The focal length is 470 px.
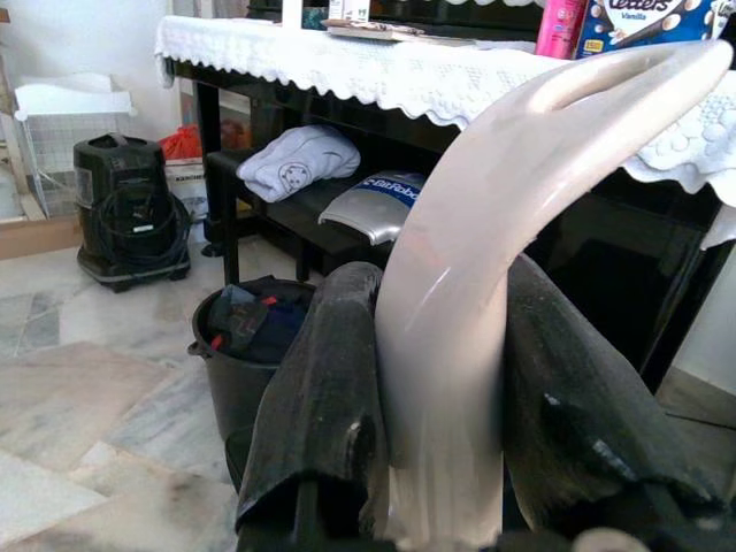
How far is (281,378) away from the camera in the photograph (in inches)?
2.57

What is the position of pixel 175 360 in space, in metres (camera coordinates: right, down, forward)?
(-0.462, 0.213, 1.071)

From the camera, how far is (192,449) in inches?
34.61

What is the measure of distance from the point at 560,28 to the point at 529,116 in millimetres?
678

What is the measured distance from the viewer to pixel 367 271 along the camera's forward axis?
0.264 feet

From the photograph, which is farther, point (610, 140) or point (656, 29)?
point (656, 29)

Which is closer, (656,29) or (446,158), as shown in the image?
(446,158)

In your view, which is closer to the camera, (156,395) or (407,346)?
(407,346)

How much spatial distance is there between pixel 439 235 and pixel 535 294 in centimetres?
1.9

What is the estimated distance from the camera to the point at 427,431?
0.224 feet

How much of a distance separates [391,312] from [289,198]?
87.0 cm

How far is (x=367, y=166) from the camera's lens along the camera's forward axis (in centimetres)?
98.6

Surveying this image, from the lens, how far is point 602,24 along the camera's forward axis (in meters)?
0.608

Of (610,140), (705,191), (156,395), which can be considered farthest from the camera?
(156,395)

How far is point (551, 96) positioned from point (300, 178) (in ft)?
2.853

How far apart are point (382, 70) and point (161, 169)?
2.604ft

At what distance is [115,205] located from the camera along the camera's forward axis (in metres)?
1.180

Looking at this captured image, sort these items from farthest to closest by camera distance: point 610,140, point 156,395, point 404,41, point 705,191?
point 156,395 > point 404,41 > point 705,191 > point 610,140

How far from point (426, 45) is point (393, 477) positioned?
0.746m

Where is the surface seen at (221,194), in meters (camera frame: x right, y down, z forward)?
(-0.377, -0.181, 1.140)

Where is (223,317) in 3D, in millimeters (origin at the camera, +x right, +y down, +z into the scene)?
(-270, 89, 831)

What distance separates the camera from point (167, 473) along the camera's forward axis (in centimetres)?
83.5

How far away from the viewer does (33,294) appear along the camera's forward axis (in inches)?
48.20
